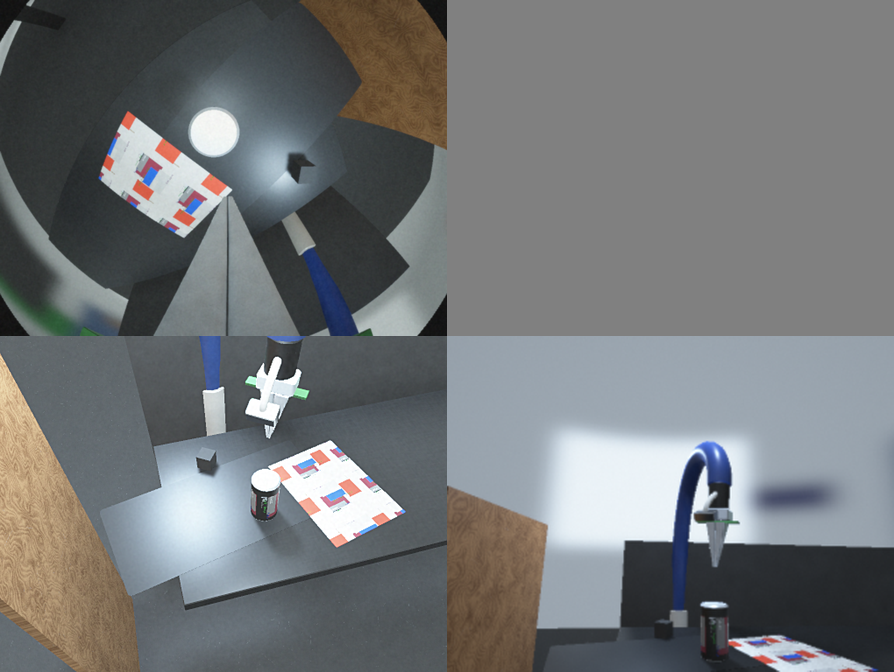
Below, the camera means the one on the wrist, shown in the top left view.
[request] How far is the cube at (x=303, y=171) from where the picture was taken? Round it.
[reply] 0.31m
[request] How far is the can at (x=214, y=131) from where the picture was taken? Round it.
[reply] 0.20m
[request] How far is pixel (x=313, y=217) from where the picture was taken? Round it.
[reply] 0.54m
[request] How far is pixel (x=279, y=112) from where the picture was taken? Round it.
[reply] 0.30m
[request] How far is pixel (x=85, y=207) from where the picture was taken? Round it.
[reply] 0.38m
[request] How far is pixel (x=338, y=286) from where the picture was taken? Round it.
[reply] 0.28m
